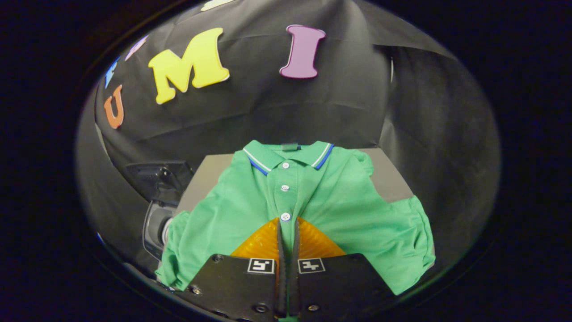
Give me the direct distance from the grey table at [390, 177] to the green polo shirt at [353, 210].
Answer: 9.8 centimetres
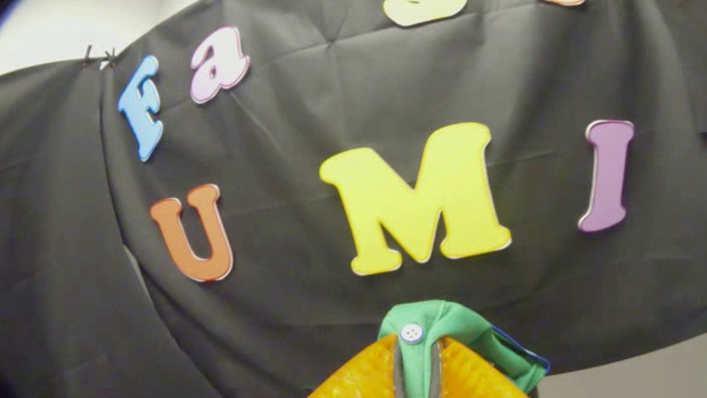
Give me the direct distance from the point at [272, 121] to the pale button at [411, 335].
Answer: 70.6 centimetres
